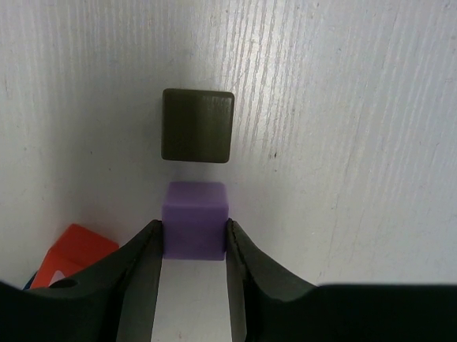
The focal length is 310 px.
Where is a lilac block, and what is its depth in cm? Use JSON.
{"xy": [196, 206], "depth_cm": 13.8}
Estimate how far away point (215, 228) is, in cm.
14.1
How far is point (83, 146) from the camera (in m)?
0.16
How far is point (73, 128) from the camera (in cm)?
15.3
